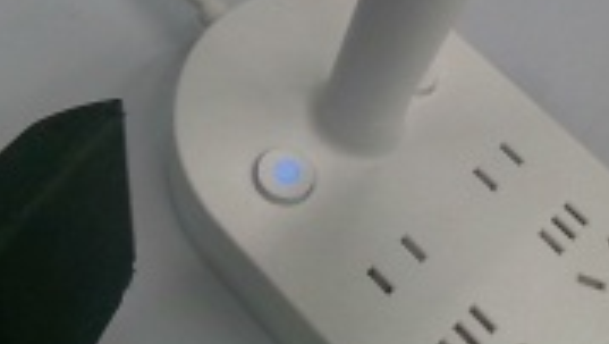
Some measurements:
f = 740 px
Estimate the camera's range to the spot at <273, 66>. Measure in millimetres.
It's roughly 208 millimetres from the lens.
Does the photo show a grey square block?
no
Is the spot at <552, 182> nearer than 100 millimetres to the camera or not?
no
